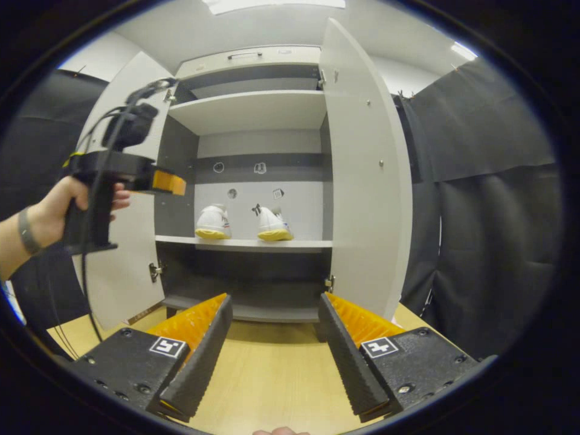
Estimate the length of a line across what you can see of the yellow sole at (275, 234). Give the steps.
Actual span ≈ 7.1 cm
Edges: (258, 236), (290, 234)
Apparent span = √((290 − 258)² + (236 − 234)²) = 32 px
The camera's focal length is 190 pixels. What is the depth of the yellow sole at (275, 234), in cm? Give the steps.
Depth = focal length × actual span / apparent span = 190 × 7.1 / 32 = 42.2 cm
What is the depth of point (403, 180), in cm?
15.0
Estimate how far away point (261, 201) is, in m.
0.707
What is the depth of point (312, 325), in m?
0.539
